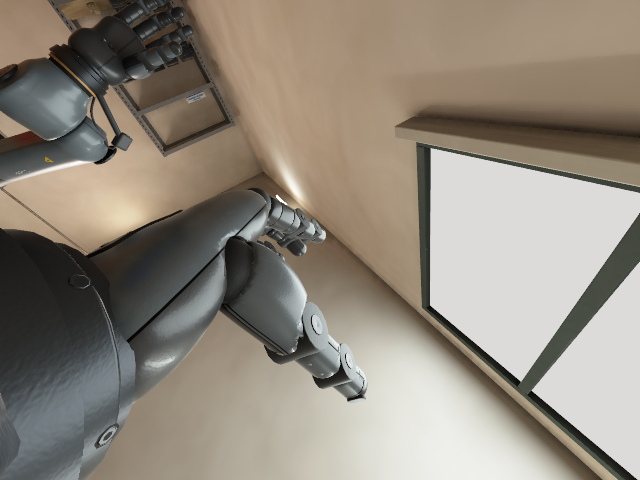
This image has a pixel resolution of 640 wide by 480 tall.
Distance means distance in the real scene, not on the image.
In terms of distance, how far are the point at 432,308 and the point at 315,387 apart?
703 millimetres

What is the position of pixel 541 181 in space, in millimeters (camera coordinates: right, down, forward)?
(433, -114, 459)

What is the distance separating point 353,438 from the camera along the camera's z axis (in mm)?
998

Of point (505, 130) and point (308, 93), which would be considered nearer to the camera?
point (505, 130)

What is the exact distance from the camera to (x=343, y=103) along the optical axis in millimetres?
906

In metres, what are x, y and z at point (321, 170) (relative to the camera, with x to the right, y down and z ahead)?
(0.009, -0.439, 1.484)

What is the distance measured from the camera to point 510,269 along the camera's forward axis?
62.8 cm

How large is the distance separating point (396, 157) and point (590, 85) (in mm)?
479

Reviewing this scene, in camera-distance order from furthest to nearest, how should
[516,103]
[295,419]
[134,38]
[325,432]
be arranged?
[295,419], [325,432], [516,103], [134,38]

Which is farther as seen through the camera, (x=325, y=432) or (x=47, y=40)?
(x=47, y=40)

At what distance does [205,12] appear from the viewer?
75.16 inches

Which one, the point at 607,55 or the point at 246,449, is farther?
the point at 246,449

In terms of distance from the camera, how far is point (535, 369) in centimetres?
70.6

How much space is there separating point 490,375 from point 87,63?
1.498m

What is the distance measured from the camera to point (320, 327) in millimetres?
110

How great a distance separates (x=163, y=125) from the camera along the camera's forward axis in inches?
114.10

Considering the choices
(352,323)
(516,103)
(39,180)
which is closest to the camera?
(516,103)

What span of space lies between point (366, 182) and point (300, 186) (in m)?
1.187

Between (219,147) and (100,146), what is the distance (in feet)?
10.812

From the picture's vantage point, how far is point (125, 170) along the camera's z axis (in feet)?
9.631

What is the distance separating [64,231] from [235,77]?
290.3 centimetres

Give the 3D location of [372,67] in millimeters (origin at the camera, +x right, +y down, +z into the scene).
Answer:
(154, -505, 688)

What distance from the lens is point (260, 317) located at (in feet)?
0.286
